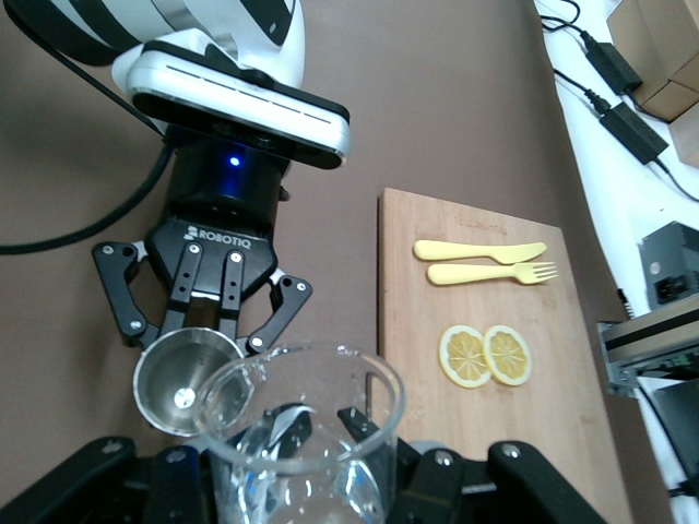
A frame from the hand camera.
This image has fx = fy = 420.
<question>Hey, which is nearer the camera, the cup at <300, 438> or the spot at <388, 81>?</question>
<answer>The cup at <300, 438>.</answer>
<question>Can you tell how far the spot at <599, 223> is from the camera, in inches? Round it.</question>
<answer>Approximately 23 inches.</answer>
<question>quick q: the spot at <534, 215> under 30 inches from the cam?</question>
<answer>Yes.</answer>
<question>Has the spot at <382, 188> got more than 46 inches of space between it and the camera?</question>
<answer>No.</answer>
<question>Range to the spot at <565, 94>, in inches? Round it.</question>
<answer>Approximately 28 inches.</answer>
